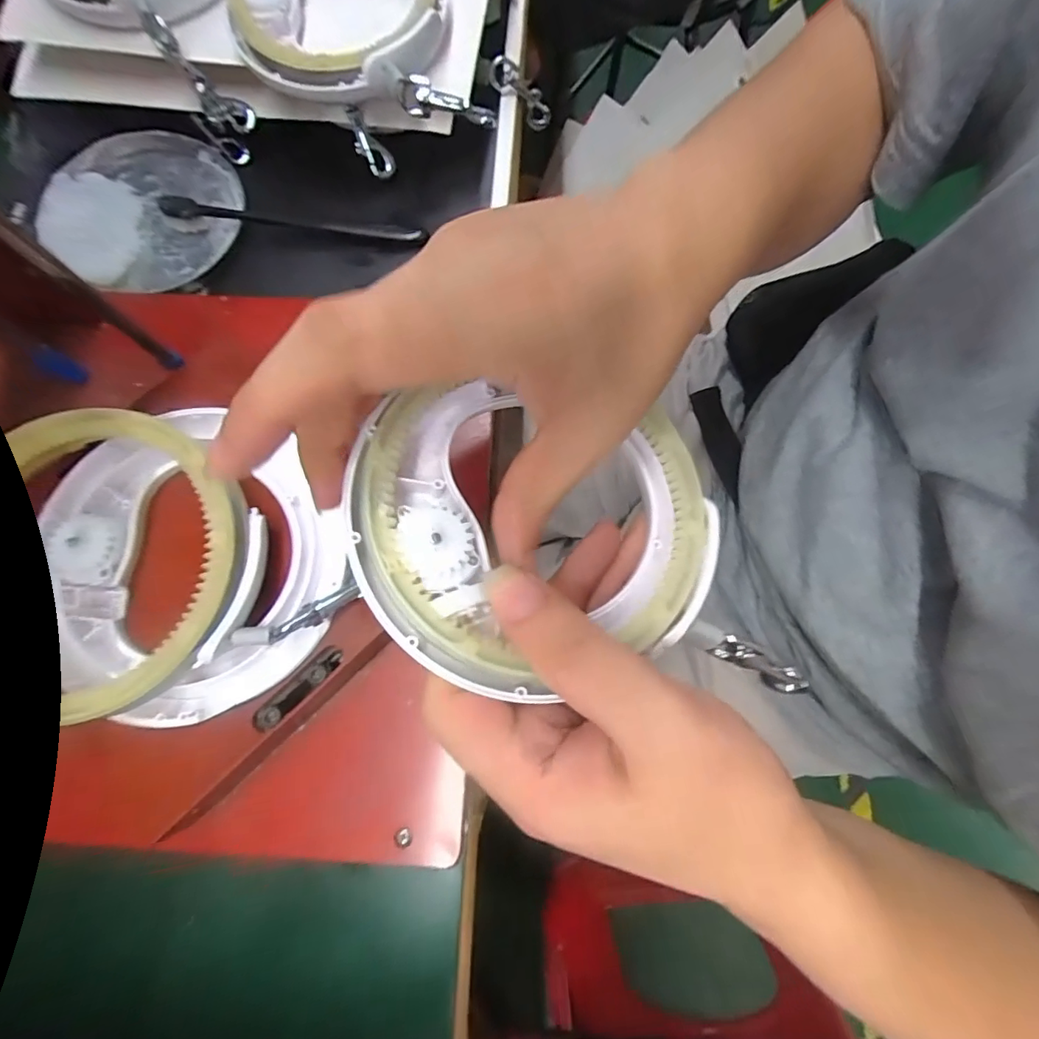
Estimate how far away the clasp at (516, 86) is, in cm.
38.5
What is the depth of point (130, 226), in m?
0.335
